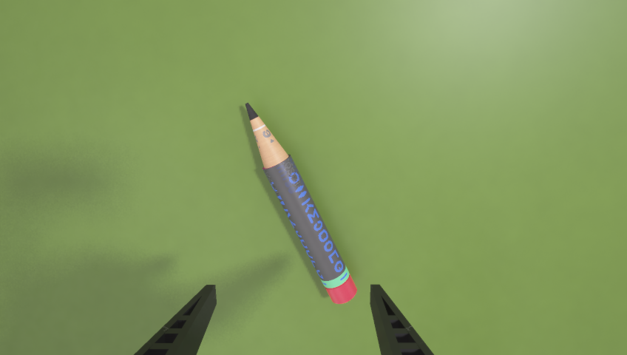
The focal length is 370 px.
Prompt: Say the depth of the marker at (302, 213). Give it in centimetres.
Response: 21.8 cm

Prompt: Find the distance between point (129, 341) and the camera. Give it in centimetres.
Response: 26.4 cm

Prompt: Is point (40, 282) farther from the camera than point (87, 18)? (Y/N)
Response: Y

